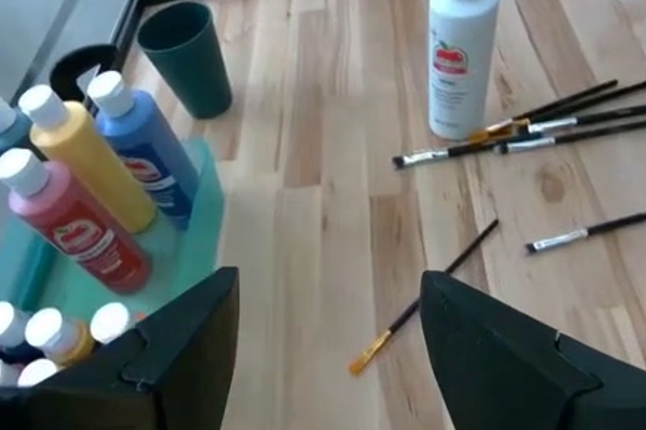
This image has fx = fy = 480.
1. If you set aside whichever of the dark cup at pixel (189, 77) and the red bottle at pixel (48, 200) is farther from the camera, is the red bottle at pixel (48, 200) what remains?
yes
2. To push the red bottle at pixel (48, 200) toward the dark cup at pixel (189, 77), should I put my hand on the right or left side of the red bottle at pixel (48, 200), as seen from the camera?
left
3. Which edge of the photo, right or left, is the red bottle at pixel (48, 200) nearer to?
left
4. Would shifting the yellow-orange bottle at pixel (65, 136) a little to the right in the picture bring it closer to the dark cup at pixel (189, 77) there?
yes
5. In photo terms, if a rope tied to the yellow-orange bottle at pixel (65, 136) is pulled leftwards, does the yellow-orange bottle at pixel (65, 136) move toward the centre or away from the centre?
away from the centre
